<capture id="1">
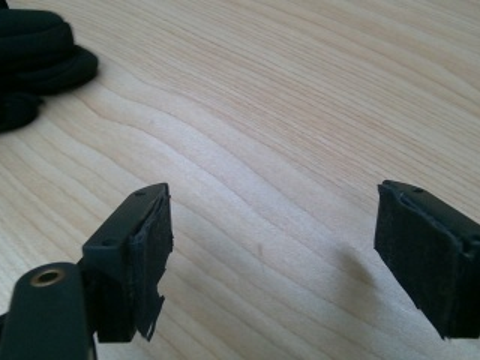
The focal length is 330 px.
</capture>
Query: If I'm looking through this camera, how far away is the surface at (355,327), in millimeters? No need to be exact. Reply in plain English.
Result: The distance between the lens and the surface at (355,327) is 102 millimetres.
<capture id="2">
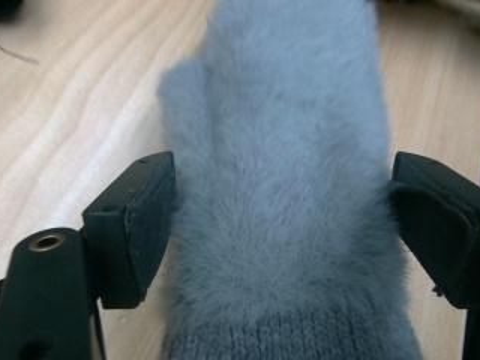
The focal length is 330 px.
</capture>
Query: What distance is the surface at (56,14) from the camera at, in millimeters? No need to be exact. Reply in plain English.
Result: The camera sees the surface at (56,14) at a depth of 198 millimetres.
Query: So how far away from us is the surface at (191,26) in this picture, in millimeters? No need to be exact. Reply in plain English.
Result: The camera sees the surface at (191,26) at a depth of 211 millimetres.
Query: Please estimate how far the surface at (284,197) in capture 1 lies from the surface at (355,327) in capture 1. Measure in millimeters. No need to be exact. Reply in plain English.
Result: Straight-line distance, the surface at (284,197) in capture 1 to the surface at (355,327) in capture 1: 51 millimetres.
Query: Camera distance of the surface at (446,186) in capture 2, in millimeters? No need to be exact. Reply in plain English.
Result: The camera's distance to the surface at (446,186) in capture 2 comes out to 79 millimetres.
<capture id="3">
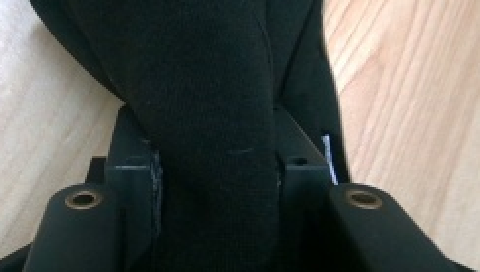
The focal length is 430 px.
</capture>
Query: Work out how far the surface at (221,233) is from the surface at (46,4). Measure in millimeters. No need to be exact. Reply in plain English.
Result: A straight line from the surface at (221,233) to the surface at (46,4) would be 72 millimetres long.
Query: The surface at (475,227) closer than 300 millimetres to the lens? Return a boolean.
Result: True
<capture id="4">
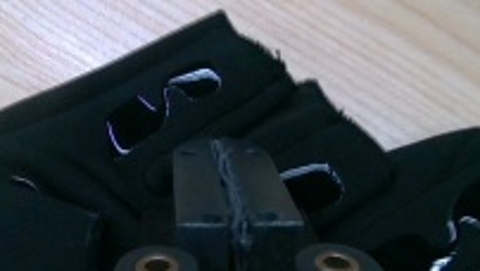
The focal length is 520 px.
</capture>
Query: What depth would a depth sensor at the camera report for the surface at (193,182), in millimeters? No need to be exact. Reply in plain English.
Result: From the lens, the surface at (193,182) is about 87 millimetres away.
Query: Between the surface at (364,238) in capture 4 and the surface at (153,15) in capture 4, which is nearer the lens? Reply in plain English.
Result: Between the surface at (153,15) in capture 4 and the surface at (364,238) in capture 4, the one more in the foreground is the surface at (364,238) in capture 4.
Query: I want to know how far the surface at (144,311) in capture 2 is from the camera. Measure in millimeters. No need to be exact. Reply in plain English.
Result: The surface at (144,311) in capture 2 sits 146 millimetres from the camera.
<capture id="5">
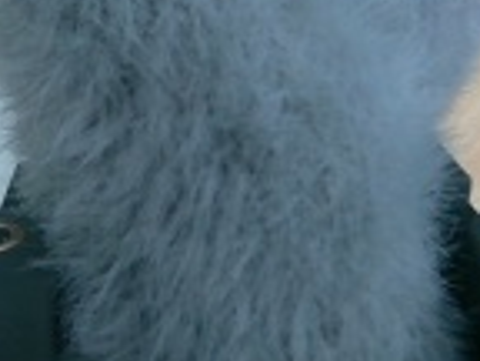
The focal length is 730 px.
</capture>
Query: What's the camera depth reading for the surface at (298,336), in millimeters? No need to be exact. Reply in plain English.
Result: Relative to the camera, the surface at (298,336) sits at a depth of 70 millimetres.
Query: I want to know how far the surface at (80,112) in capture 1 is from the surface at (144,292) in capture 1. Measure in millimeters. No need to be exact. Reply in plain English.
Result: Measured in 3D, the distance from the surface at (80,112) in capture 1 to the surface at (144,292) in capture 1 is 112 millimetres.
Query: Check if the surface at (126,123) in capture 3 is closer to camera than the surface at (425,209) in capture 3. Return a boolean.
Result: True
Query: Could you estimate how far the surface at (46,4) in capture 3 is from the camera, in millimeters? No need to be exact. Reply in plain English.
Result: The surface at (46,4) in capture 3 lies at roughly 103 millimetres from the camera.
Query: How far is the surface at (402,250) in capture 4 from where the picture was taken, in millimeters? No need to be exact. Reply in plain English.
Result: The surface at (402,250) in capture 4 appears at a camera distance of 96 millimetres.
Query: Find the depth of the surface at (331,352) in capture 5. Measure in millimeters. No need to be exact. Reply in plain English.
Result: Relative to the camera, the surface at (331,352) in capture 5 sits at a depth of 70 millimetres.
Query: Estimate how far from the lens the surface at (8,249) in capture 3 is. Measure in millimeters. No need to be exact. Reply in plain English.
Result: The camera sees the surface at (8,249) in capture 3 at a depth of 102 millimetres.
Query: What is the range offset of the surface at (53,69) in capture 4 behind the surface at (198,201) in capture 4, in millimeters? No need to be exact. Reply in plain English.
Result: The extra depth of the surface at (53,69) in capture 4 over the surface at (198,201) in capture 4 is 53 millimetres.
